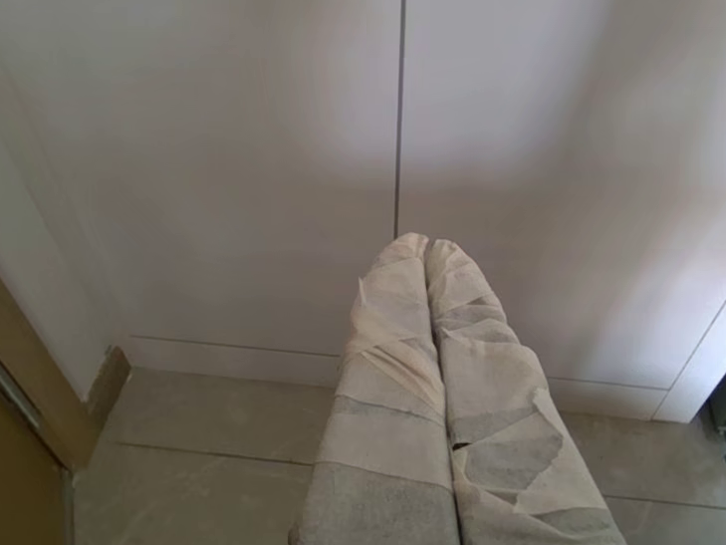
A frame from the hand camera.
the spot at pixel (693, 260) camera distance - 85.2 centimeters
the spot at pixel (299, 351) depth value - 110.4 centimeters
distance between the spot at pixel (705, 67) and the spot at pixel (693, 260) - 28.4 centimeters
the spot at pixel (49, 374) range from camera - 93.1 centimeters
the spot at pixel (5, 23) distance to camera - 69.6 centimeters
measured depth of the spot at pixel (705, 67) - 65.5 centimeters
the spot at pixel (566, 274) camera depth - 89.6 centimeters
